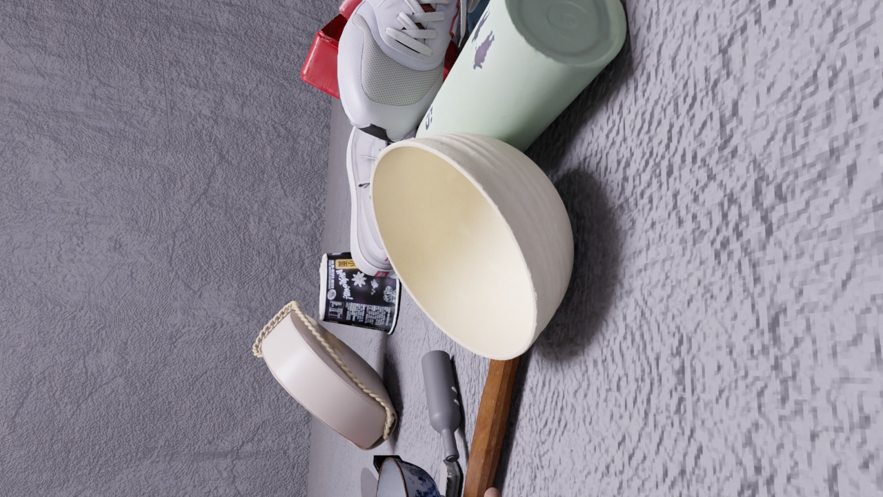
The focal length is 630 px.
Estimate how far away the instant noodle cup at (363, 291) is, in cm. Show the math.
Edge pixels: (319, 291), (401, 291)
True size across the view ≈ 12.6 cm
Size in the image = 401 - 319 = 82 px
Distance from the camera = focal length × true size / size in the image = 630 × 12.6 / 82 = 96.8 cm
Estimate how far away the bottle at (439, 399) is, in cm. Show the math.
Edge pixels: (436, 350), (453, 461)
True size across the view ≈ 10.7 cm
Size in the image = √((453 - 436)² + (461 - 350)²) = 112 px
Distance from the camera = focal length × true size / size in the image = 630 × 10.7 / 112 = 60.2 cm
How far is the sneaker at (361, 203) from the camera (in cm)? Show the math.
Edge pixels: (366, 132), (371, 275)
True size across the view ≈ 18.8 cm
Size in the image = √((371 - 366)² + (275 - 132)²) = 143 px
Distance from the camera = focal length × true size / size in the image = 630 × 18.8 / 143 = 82.8 cm
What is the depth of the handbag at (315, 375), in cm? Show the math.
Edge pixels: (265, 324), (391, 433)
True size across the view ≈ 24.1 cm
Size in the image = √((391 - 265)² + (433 - 324)²) = 167 px
Distance from the camera = focal length × true size / size in the image = 630 × 24.1 / 167 = 90.9 cm
